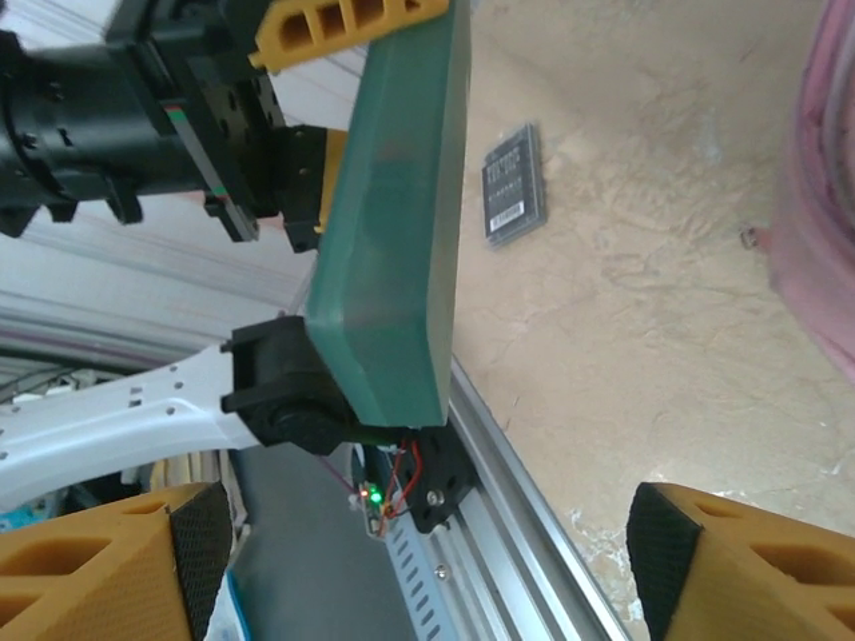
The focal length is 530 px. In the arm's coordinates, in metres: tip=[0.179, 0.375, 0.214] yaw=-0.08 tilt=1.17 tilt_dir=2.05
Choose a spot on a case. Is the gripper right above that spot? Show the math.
Case: pixel (394, 227)
Where the gripper would land: (826, 534)
Offset right in the image ≈ -0.009 m
Offset up in the image ≈ 0.063 m
Image right, in the arm's axes = (cos(yaw), sin(yaw)) = (cos(-0.08), sin(-0.08)) = (0.997, -0.080)
Image up, in the arm's axes = (-sin(yaw), cos(yaw)) = (0.080, 0.997)
Move = offset right * image right + offset up * image up = -0.009 * (0.997, -0.080) + 0.063 * (0.080, 0.997) = (-0.004, 0.064) m
Goal = tip + move = (0.179, 0.375) + (-0.004, 0.064) = (0.175, 0.439) m
Length of the move = sqrt((-0.004)^2 + 0.064^2) = 0.064 m
Lined up (within 0.02 m)? 0.064 >= 0.02, so no
